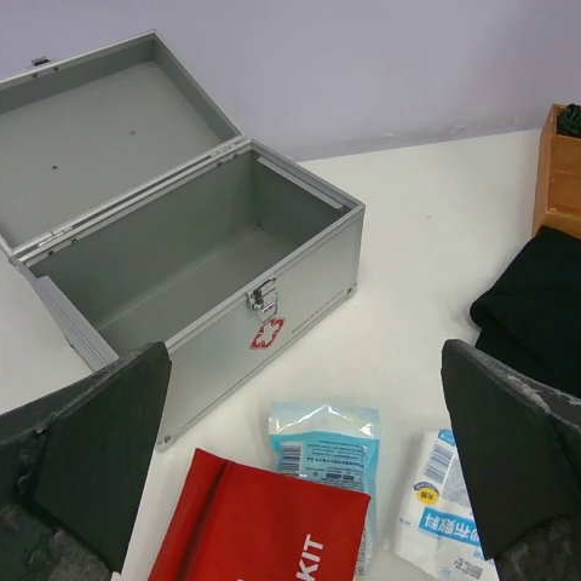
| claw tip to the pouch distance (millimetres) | 227 |
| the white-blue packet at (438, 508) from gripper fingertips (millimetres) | 265 |
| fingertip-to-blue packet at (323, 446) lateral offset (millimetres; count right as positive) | 14 |
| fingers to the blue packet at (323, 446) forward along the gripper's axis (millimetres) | 65 |
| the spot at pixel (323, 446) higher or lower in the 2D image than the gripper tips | lower |
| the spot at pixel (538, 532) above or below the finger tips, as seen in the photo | below |
